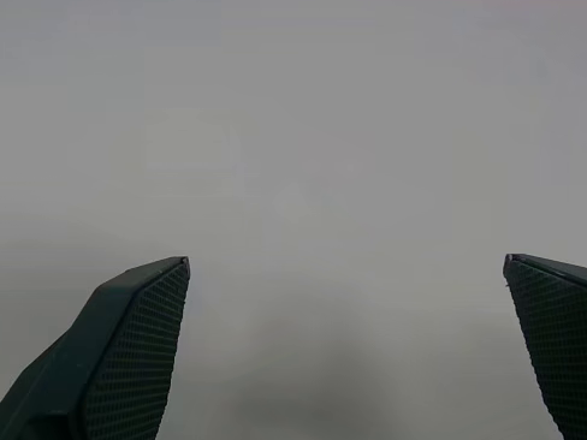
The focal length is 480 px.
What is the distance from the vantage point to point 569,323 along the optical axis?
79mm

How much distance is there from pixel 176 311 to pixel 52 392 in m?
0.04

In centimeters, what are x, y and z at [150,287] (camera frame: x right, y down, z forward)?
(-2.4, 1.1, 8.0)

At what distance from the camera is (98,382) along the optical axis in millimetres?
61

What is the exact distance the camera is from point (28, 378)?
0.06 meters

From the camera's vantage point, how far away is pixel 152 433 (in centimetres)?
8.0

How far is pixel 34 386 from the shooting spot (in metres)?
0.06

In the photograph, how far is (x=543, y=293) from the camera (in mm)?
88

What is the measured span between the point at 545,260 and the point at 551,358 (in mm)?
19

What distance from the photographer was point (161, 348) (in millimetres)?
86

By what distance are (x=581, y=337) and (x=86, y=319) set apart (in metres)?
0.08

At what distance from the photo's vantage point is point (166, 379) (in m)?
0.09

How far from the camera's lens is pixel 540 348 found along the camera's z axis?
8.9cm

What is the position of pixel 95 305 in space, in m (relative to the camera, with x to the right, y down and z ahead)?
(-0.030, 0.013, 0.072)

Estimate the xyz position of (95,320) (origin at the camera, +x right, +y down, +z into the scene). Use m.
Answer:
(-0.029, 0.015, 0.069)
